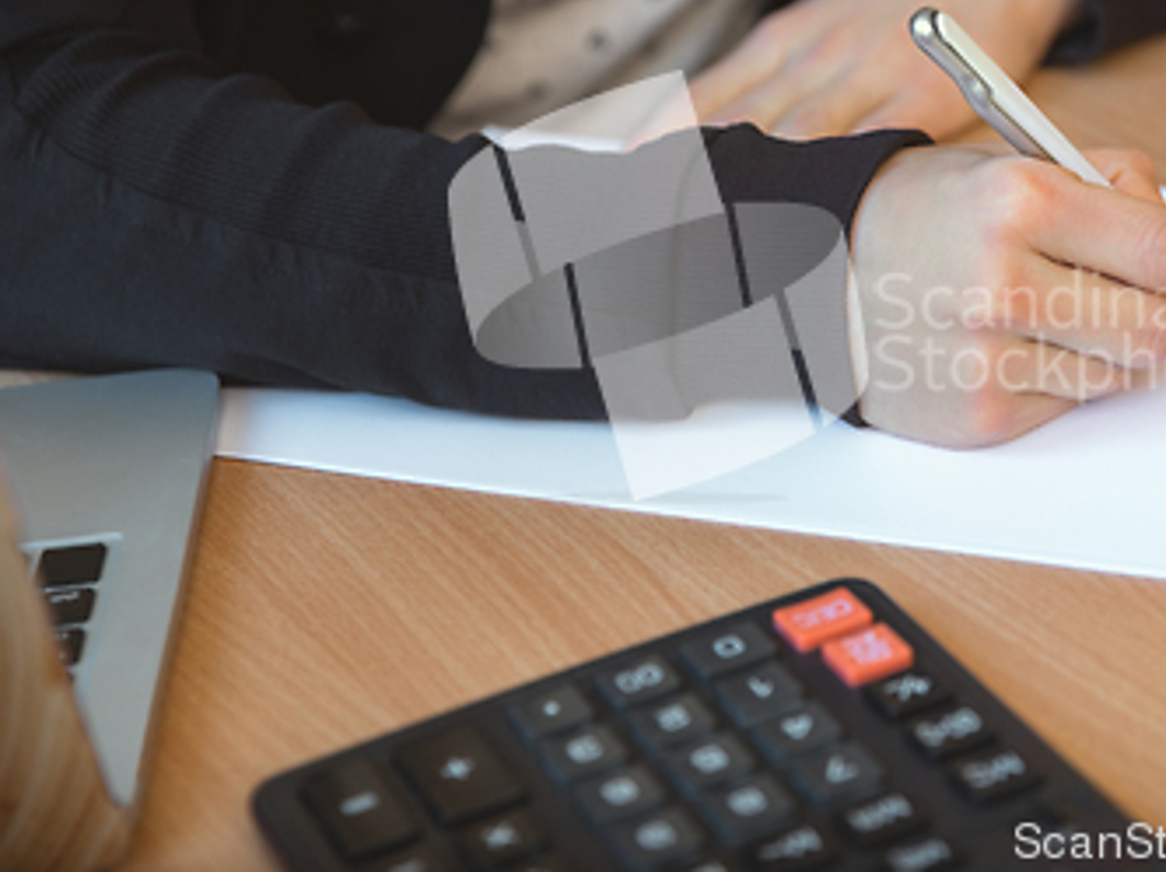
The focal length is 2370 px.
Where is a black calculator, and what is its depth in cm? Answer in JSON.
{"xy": [712, 765], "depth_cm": 49.3}
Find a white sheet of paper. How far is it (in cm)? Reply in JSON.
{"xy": [891, 485], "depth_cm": 59.6}
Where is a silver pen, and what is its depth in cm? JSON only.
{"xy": [1010, 110], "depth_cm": 62.0}
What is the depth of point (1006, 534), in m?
0.57
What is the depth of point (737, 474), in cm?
60.2
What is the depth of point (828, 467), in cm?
60.4
